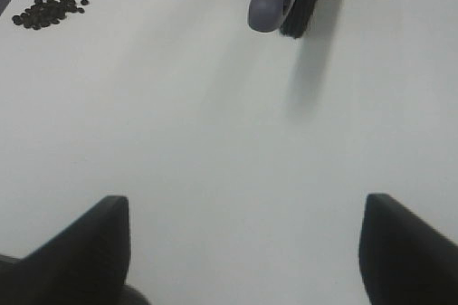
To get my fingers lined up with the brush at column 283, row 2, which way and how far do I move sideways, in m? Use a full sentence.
I need to move sideways to line up with the brush at column 283, row 2, and the move is 0.034 m to the right.
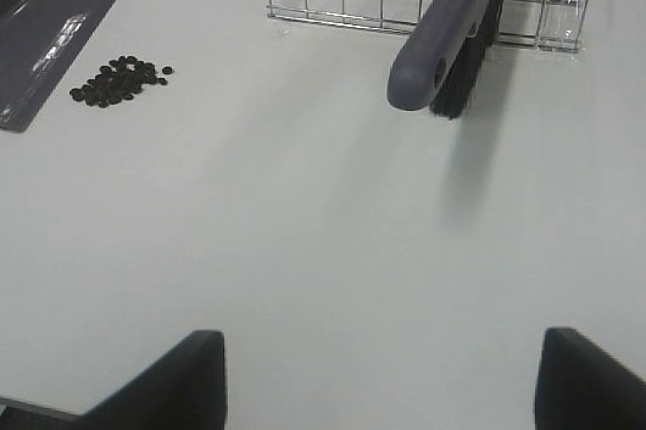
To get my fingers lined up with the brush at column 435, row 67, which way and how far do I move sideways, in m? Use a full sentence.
I need to move sideways to line up with the brush at column 435, row 67, and the move is 0.035 m to the right.
